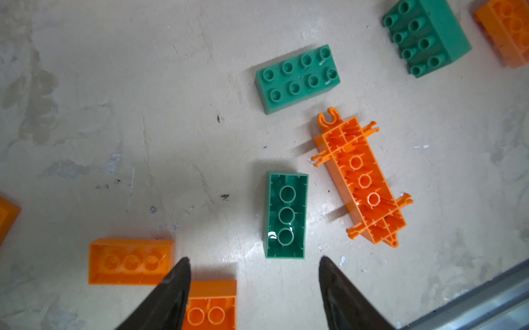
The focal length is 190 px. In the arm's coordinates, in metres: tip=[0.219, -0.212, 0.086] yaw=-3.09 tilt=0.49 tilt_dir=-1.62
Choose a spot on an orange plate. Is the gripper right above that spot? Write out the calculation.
Orange plate: at (125, 261)
Where the gripper would land: (247, 220)
Error right in the picture ≈ -0.101 m
Error up in the picture ≈ -0.027 m
Picture right, in the arm's axes = (cos(yaw), sin(yaw)) = (cos(-3.09), sin(-3.09)) = (-0.999, -0.052)
Picture up, in the arm's axes = (-sin(yaw), cos(yaw)) = (0.052, -0.999)
Move = error right · picture right + error up · picture up = -0.101 · (-0.999, -0.052) + (-0.027) · (0.052, -0.999) = (0.099, 0.032) m
Target = tip + move = (0.219, -0.212) + (0.099, 0.032) = (0.318, -0.180) m
Length of the move = √(0.099² + 0.032²) = 0.104 m
Lined up (within 0.02 m)? 0.104 ≥ 0.02, so no
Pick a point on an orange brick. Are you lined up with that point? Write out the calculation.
Orange brick: at (212, 300)
Where the gripper would land: (247, 220)
Error right in the picture ≈ -0.029 m
Error up in the picture ≈ -0.055 m
Picture right, in the arm's axes = (cos(yaw), sin(yaw)) = (cos(-3.09), sin(-3.09)) = (-0.999, -0.052)
Picture up, in the arm's axes = (-sin(yaw), cos(yaw)) = (0.052, -0.999)
Move = error right · picture right + error up · picture up = -0.029 · (-0.999, -0.052) + (-0.055) · (0.052, -0.999) = (0.026, 0.056) m
Target = tip + move = (0.219, -0.212) + (0.026, 0.056) = (0.245, -0.156) m
Length of the move = √(0.026² + 0.056²) = 0.062 m
Lined up (within 0.02 m)? 0.062 ≥ 0.02, so no
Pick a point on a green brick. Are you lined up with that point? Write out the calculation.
Green brick: at (302, 77)
Where the gripper would land: (247, 220)
Error right in the picture ≈ 0.044 m
Error up in the picture ≈ 0.114 m
Picture right, in the arm's axes = (cos(yaw), sin(yaw)) = (cos(-3.09), sin(-3.09)) = (-0.999, -0.052)
Picture up, in the arm's axes = (-sin(yaw), cos(yaw)) = (0.052, -0.999)
Move = error right · picture right + error up · picture up = 0.044 · (-0.999, -0.052) + 0.114 · (0.052, -0.999) = (-0.038, -0.116) m
Target = tip + move = (0.219, -0.212) + (-0.038, -0.116) = (0.181, -0.328) m
Length of the move = √((-0.038)² + (-0.116)²) = 0.122 m
Lined up (within 0.02 m)? 0.122 ≥ 0.02, so no
